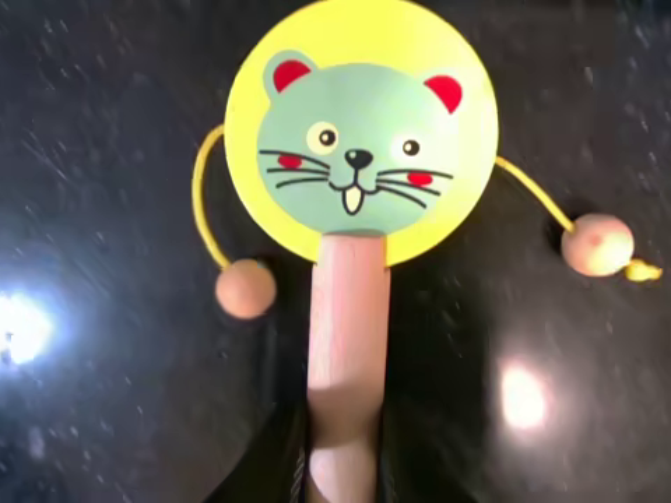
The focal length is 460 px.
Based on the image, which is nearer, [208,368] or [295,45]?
[295,45]

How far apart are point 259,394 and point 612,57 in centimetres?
9.8

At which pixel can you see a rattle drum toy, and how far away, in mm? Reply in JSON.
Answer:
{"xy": [358, 133], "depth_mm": 73}

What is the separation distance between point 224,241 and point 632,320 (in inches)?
3.33

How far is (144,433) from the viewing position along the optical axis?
103 mm

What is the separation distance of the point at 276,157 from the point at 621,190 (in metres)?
0.067

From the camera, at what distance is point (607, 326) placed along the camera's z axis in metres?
0.091

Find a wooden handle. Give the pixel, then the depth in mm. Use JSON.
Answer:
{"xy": [347, 348], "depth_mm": 76}

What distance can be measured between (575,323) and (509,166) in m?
0.034

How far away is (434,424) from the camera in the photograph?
96 millimetres

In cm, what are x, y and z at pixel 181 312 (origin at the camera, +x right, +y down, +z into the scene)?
(-3.3, 1.3, 9.9)

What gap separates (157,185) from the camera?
0.097 meters

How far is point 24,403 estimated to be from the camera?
0.105 metres

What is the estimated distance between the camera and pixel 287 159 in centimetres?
7.7

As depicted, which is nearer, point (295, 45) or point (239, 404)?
point (295, 45)

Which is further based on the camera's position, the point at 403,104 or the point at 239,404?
the point at 239,404

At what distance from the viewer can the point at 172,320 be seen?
3.91 inches

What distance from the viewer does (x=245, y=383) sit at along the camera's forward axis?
99 millimetres

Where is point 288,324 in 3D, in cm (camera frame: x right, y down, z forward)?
(-1.0, 1.6, 9.7)
